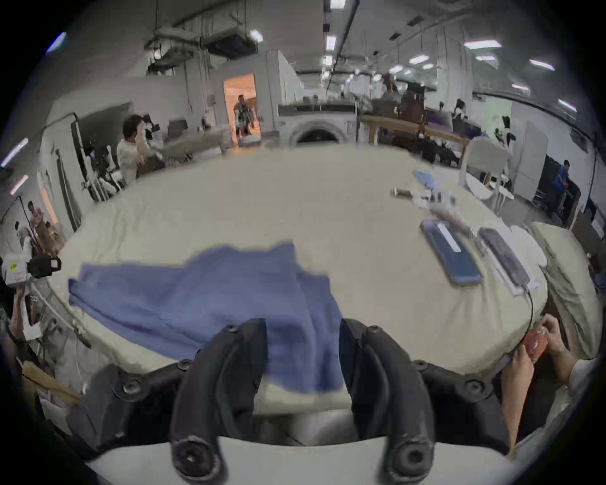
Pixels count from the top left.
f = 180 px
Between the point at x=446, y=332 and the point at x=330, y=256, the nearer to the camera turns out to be the point at x=446, y=332.
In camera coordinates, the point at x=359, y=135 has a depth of 1186mm.
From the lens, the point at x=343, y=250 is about 279mm away.
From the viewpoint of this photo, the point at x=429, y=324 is 171mm away.
